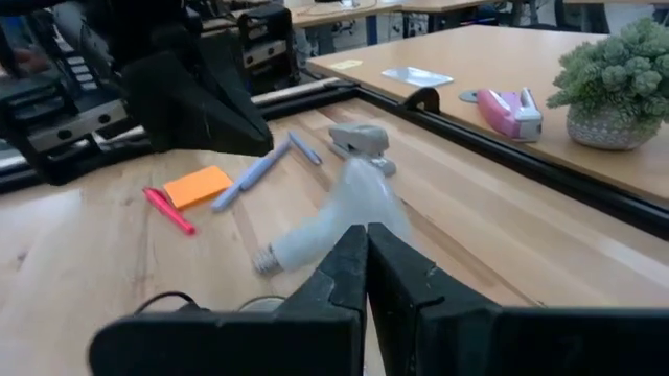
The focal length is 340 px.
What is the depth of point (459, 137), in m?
0.466
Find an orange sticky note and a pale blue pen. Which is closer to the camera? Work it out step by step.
Orange sticky note: pixel (193, 188), depth ≈ 43.4 cm
Pale blue pen: pixel (303, 146), depth ≈ 50.5 cm
Compare the depths: 43.4 < 50.5
Closer to the camera: orange sticky note
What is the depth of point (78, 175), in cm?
19.8
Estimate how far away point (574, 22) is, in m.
2.146
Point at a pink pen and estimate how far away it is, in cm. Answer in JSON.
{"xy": [157, 197], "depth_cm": 42.1}
